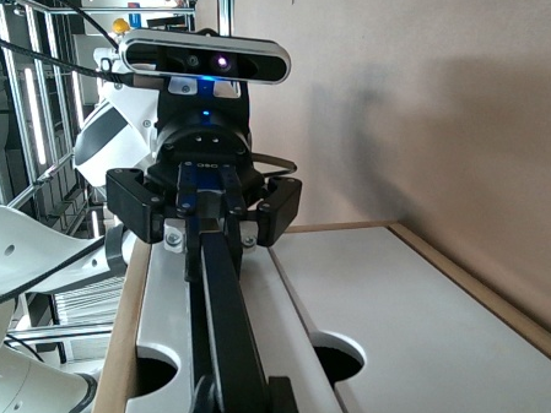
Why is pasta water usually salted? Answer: It is salted to season the pasta as it cooks.
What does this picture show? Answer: A black robotic gripper with a silver-edged camera mounted on it is seen above white panels with dark cutouts and wooden edging, with white robot arm parts and a metal frame to the left.
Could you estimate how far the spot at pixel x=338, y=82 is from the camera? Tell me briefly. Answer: Maybe 0.510 metres.
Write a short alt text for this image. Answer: A robot gripper and camera over a white, wood-edged surface beside a plain wall.
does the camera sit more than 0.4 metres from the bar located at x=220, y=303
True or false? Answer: False
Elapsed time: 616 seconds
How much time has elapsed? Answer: 616 seconds have elapsed.
